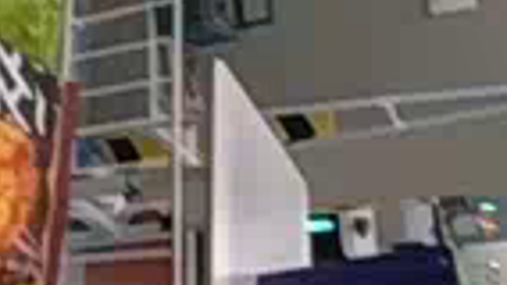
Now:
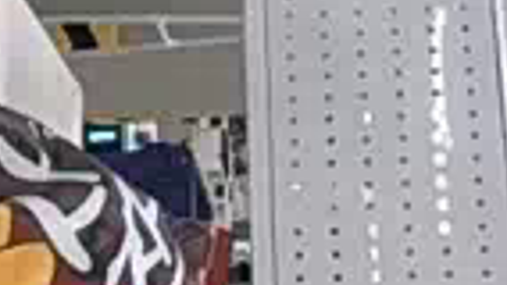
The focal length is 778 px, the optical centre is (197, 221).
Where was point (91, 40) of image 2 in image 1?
[309, 130]
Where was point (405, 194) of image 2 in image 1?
out of view
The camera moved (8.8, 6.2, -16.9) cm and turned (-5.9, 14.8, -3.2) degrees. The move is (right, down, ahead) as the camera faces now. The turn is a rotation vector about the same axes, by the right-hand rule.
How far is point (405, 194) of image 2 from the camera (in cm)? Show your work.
Same point in image 1: out of view, so can't triangulate
Depth ≈ 52.9 cm
